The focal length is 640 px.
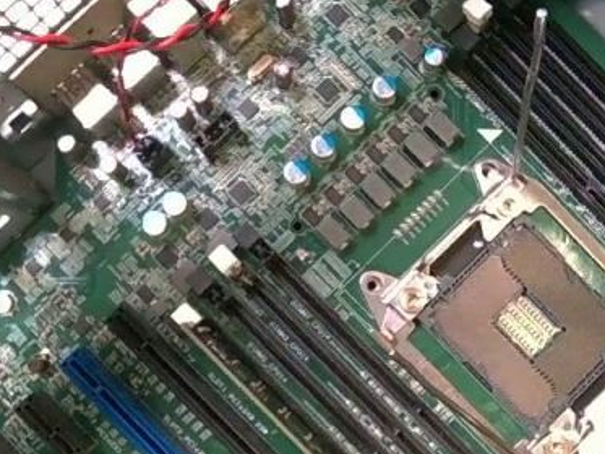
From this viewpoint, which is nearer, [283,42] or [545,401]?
[545,401]

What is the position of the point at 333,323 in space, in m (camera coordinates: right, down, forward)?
(0.010, 0.032, 0.212)

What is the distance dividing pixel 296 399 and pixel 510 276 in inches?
3.36

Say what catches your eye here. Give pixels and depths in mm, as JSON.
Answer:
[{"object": "square silver processor socket", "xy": [523, 316], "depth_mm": 216}]

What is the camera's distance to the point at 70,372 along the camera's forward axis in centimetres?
20.9

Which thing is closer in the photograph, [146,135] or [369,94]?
[146,135]

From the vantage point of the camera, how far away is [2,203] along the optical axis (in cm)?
20.1

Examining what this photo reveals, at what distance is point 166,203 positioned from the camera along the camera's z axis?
0.22 m

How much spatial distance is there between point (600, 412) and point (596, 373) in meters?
0.01

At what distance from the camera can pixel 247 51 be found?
0.760 ft

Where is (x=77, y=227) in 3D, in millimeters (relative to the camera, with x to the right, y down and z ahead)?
(-77, 1, 225)

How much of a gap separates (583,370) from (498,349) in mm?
31

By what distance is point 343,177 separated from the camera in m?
0.22

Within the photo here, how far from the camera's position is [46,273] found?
0.733 feet

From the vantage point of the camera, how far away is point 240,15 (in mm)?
214

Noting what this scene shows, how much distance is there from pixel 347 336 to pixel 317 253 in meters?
0.03

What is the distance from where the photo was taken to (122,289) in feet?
0.73
